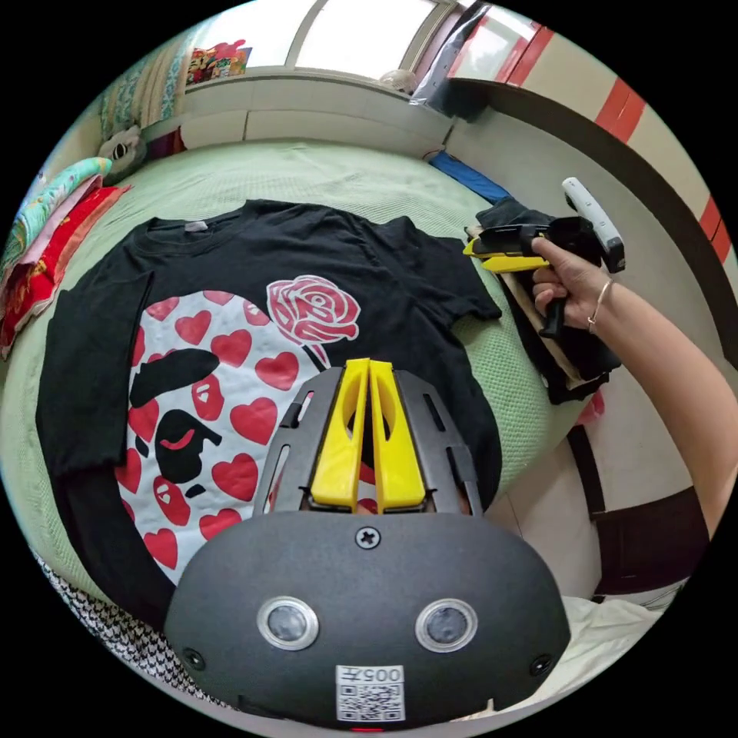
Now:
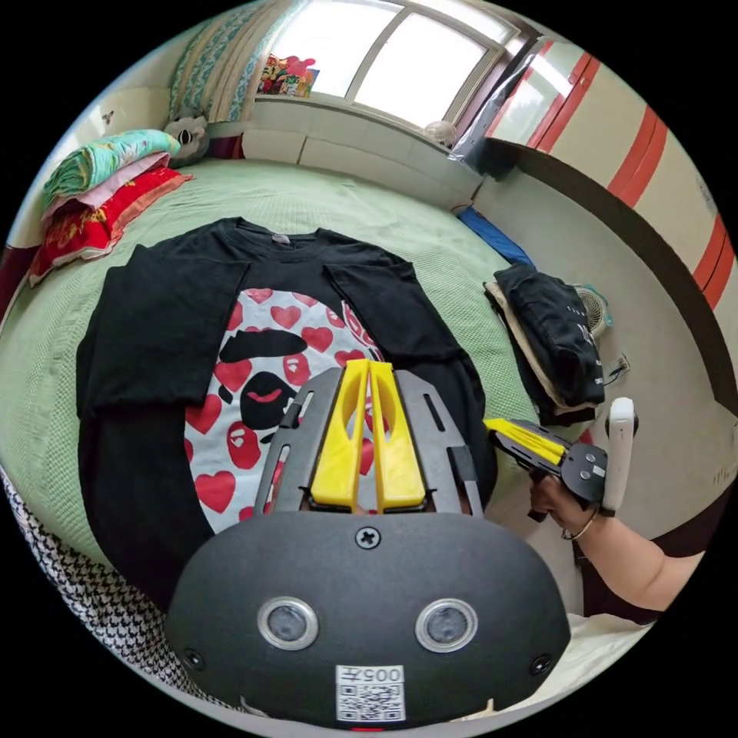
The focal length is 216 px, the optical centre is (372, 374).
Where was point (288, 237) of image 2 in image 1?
[206, 222]
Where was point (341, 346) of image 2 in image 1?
[263, 351]
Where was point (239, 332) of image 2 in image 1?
[143, 365]
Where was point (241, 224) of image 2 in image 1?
[155, 225]
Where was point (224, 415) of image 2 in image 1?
[145, 471]
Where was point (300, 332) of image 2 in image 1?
[209, 345]
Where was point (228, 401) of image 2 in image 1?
[145, 454]
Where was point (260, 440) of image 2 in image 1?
[185, 495]
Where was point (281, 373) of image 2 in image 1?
[191, 408]
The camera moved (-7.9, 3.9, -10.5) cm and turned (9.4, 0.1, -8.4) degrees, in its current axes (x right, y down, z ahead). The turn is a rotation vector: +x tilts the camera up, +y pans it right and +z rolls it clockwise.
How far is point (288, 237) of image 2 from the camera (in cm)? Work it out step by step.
In image 1: (206, 222)
Lens distortion: too large to triangulate
Depth by eye: about 44.3 cm
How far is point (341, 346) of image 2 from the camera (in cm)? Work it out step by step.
In image 1: (263, 351)
Lens distortion: too large to triangulate
Depth by eye: about 35.2 cm
